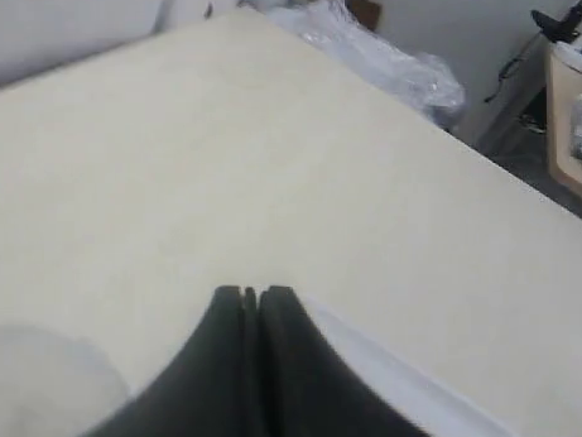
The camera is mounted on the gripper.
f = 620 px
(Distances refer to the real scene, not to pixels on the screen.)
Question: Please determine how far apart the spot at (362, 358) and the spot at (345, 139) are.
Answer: 0.379 m

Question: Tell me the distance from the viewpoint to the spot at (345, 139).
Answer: 0.847 m

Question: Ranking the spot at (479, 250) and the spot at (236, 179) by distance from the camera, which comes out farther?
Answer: the spot at (479, 250)

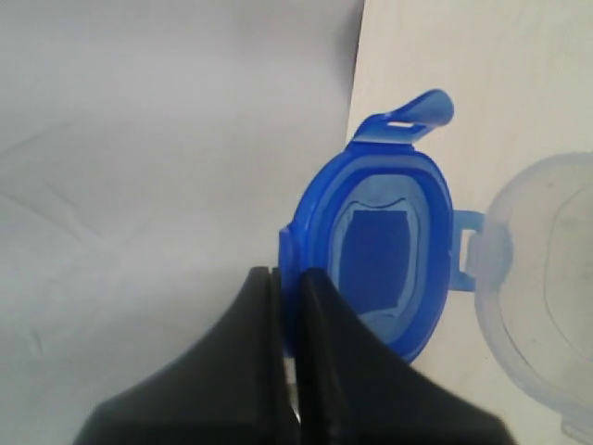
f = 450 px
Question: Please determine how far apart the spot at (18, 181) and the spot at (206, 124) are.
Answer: 0.146 m

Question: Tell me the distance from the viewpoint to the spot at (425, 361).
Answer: 0.388 m

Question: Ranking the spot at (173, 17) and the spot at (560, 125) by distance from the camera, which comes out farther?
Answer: the spot at (173, 17)

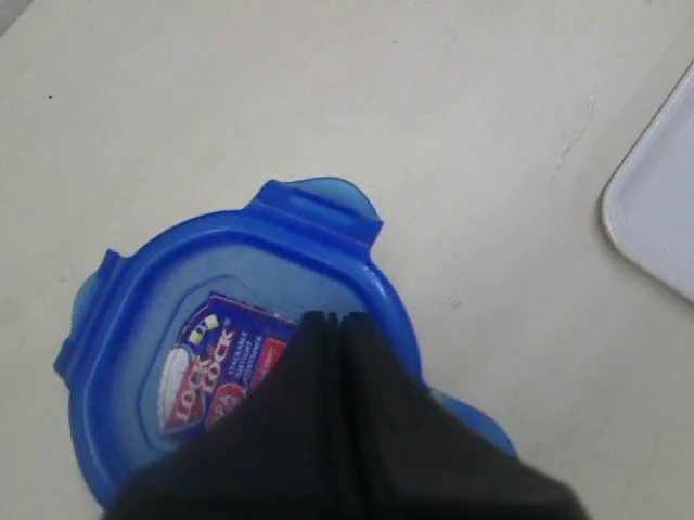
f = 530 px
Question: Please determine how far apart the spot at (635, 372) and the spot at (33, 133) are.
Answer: 0.378 m

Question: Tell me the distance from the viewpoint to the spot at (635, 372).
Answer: 0.278 m

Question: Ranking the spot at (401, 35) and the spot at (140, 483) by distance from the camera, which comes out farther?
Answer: the spot at (401, 35)

